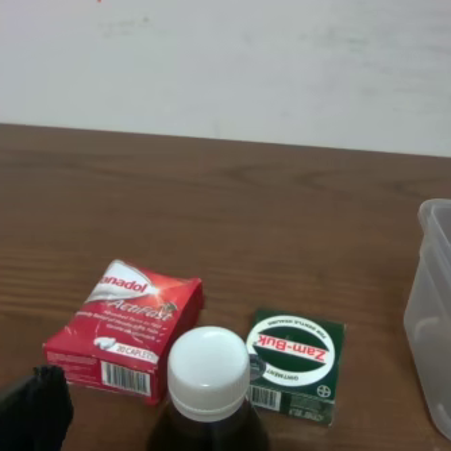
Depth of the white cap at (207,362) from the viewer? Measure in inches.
6.2
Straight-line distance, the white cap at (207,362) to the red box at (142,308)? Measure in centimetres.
13.4
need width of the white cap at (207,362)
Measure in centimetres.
2.9
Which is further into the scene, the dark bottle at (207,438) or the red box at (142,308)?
red box
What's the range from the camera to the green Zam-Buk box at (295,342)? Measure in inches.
11.0
